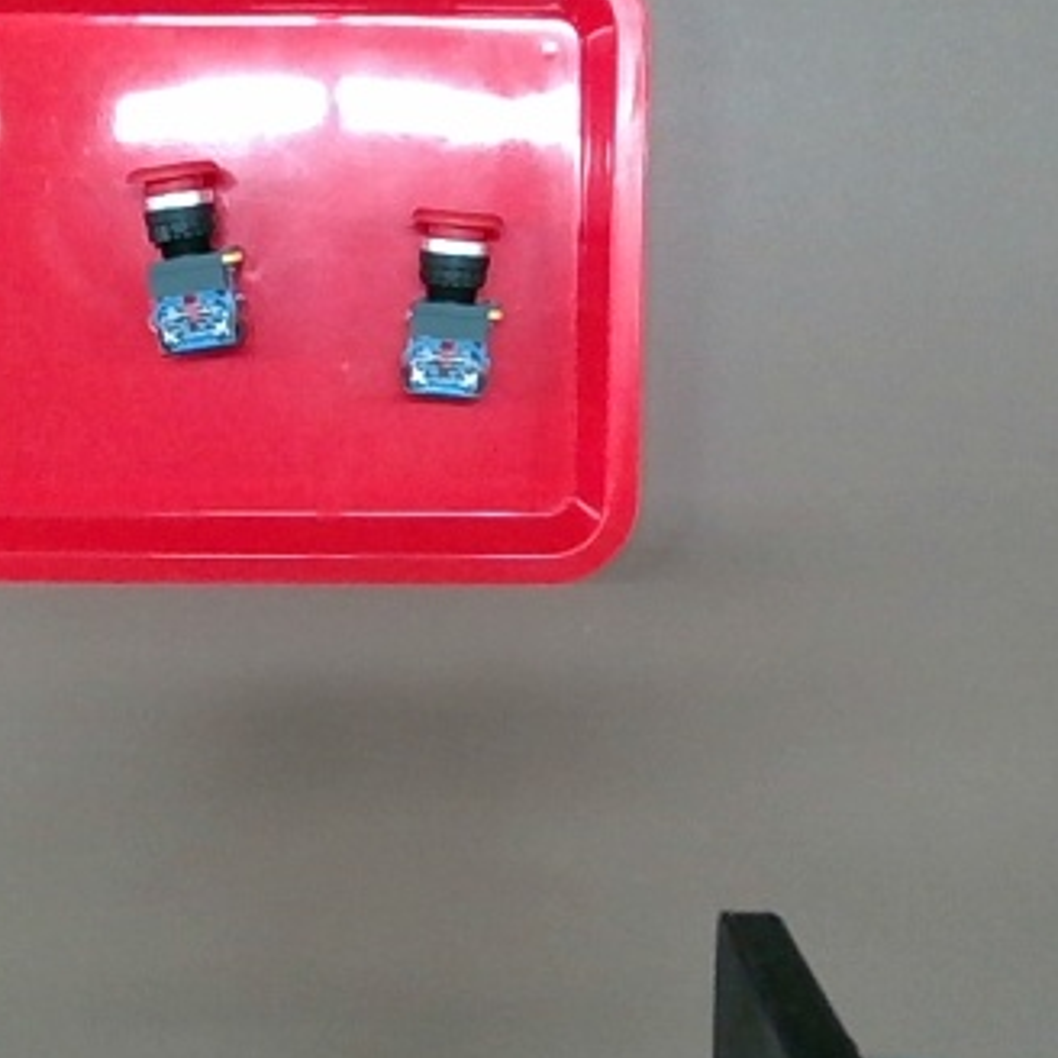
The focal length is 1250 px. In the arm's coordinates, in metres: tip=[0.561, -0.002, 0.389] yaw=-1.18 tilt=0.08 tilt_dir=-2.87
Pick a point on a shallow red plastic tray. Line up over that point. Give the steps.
Shallow red plastic tray: at (366, 82)
Going straight down, the gripper lands at: (415, 455)
Error right in the image ≈ -0.017 m
Error up in the image ≈ 0.160 m
Image right, in the arm's axes = (cos(yaw), sin(yaw)) = (cos(-1.18), sin(-1.18)) = (0.381, -0.925)
Image up, in the arm's axes = (-sin(yaw), cos(yaw)) = (0.925, 0.381)
Move = error right × image right + error up × image up = -0.017 × (0.381, -0.925) + 0.160 × (0.925, 0.381) = (0.142, 0.077) m
Target = tip + move = (0.561, -0.002) + (0.142, 0.077) = (0.703, 0.075) m
Distance to move = √(0.142² + 0.077²) = 0.162 m
Already lined up (within 0.02 m)? 0.162 ≥ 0.02, so no
